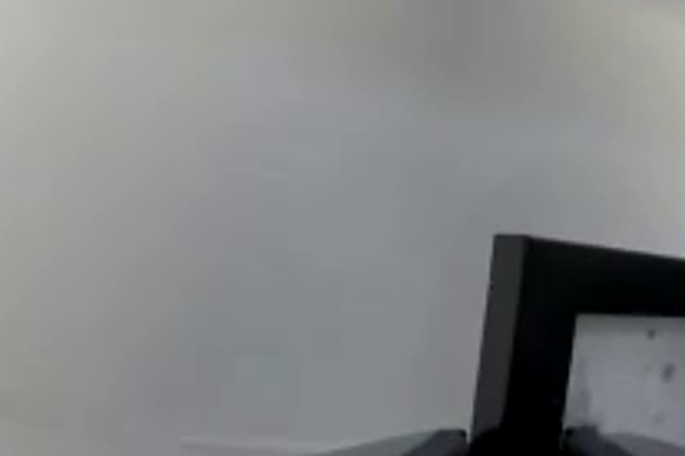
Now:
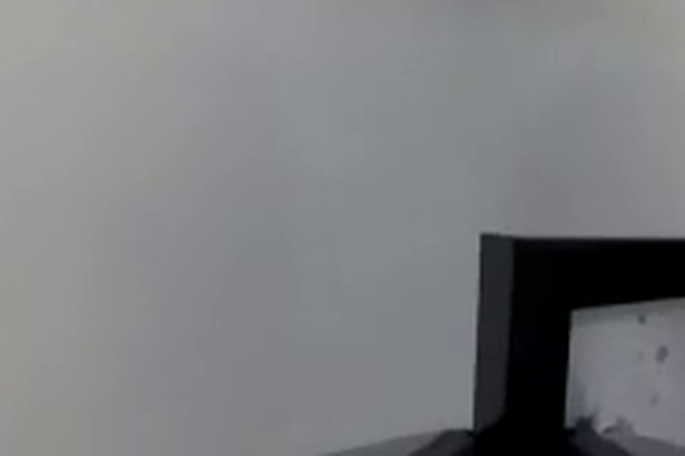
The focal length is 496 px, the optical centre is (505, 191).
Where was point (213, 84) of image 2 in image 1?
[264, 128]
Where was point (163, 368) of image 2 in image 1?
[189, 329]
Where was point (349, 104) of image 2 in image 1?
[361, 158]
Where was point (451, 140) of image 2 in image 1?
[435, 197]
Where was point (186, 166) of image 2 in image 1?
[235, 185]
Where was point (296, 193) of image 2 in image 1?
[311, 218]
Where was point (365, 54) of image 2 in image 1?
[379, 123]
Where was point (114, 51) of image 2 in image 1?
[195, 92]
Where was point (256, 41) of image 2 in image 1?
[300, 102]
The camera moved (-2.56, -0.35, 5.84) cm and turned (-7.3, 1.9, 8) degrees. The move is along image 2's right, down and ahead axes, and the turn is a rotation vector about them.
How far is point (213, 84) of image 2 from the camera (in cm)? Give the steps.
Same point in image 1: (264, 128)
Lens distortion: too large to triangulate
Depth ≈ 16.3 cm
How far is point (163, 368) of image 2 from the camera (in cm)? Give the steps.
Same point in image 1: (189, 329)
Lens distortion: too large to triangulate
Depth ≈ 14.7 cm
